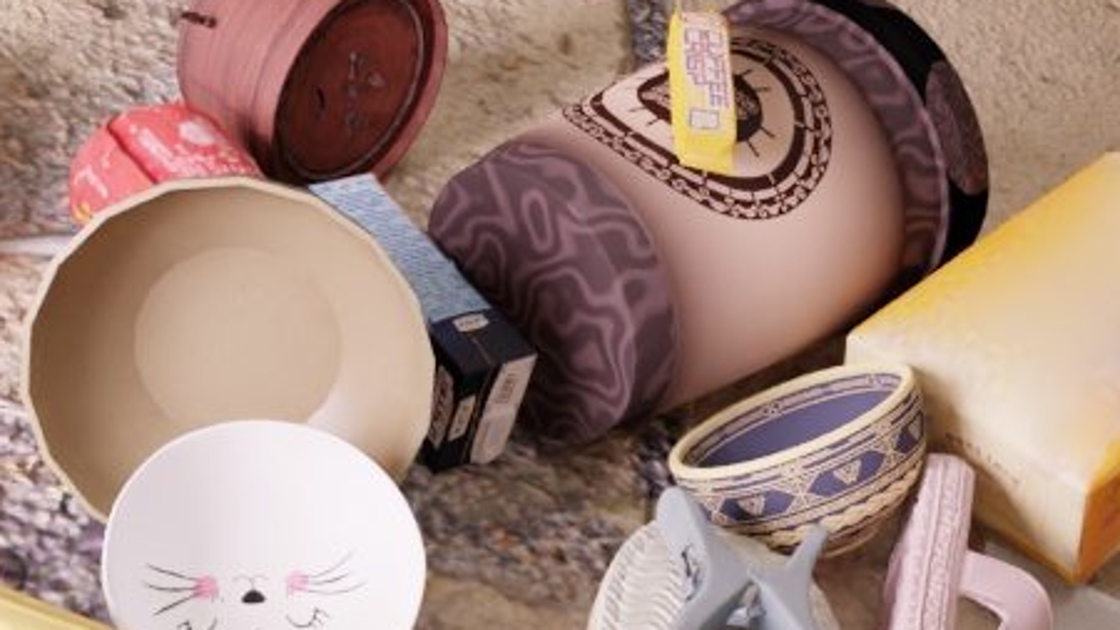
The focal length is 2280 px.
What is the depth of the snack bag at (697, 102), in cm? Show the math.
Opposite edges: (696, 11), (709, 174)
True size ~ 6.9 cm
Size in the image = sqrt((709 - 696)**2 + (174 - 11)**2) = 164 px
Distance from the camera = focal length * true size / size in the image = 2280 * 6.9 / 164 = 95.9 cm
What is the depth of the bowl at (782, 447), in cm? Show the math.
Opposite edges: (666, 460), (925, 459)
True size ~ 11.3 cm
Size in the image = sqrt((925 - 666)**2 + (460 - 459)**2) = 259 px
Distance from the camera = focal length * true size / size in the image = 2280 * 11.3 / 259 = 99.5 cm
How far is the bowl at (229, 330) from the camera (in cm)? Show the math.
Opposite edges: (24, 353), (432, 353)
True size ~ 15.8 cm
Size in the image = 432 - 24 = 408 px
Distance from the camera = focal length * true size / size in the image = 2280 * 15.8 / 408 = 88.3 cm
